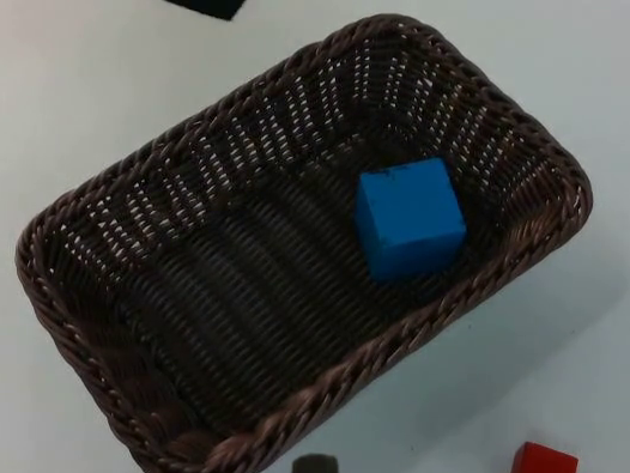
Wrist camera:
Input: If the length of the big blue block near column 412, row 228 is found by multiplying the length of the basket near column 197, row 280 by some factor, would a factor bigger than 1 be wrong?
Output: yes
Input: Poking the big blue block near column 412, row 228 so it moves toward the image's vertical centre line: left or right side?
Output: right
